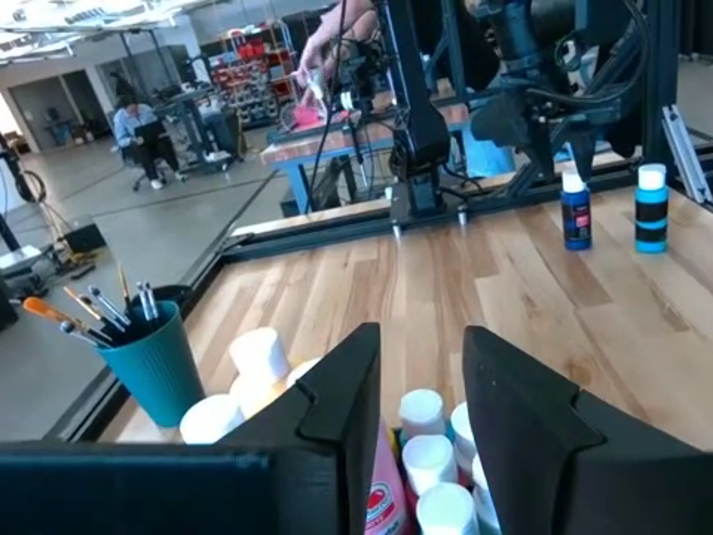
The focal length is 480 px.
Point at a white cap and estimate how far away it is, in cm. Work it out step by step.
Position in the image: (428, 448)
Opposite edges: (406, 470), (453, 454)
Size in the image = sqrt((453 - 406)^2 + (470 - 454)^2) = 50 px
Real size ≈ 2.5 cm
Distance = focal length * real size / size in the image = 480 * 2.5 / 50 = 24.0 cm
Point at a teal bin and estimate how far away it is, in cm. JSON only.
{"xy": [155, 364], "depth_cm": 44.1}
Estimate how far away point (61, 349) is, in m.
2.668
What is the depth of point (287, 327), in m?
0.603
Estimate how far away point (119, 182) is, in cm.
521.6
